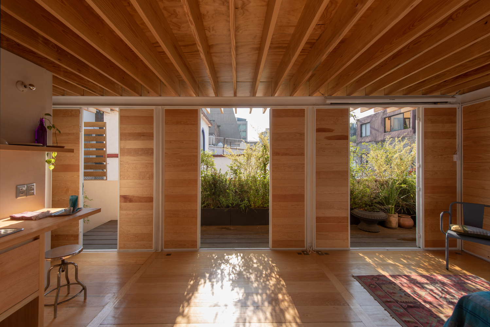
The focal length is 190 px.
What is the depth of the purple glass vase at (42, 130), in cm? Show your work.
Edges: (42, 117), (42, 145)
Actual size ≈ 27.3 cm
Size in the image = 145 - 117 = 28 px
Distance = focal length × actual size / size in the image = 190 × 27.3 / 28 = 185.2 cm
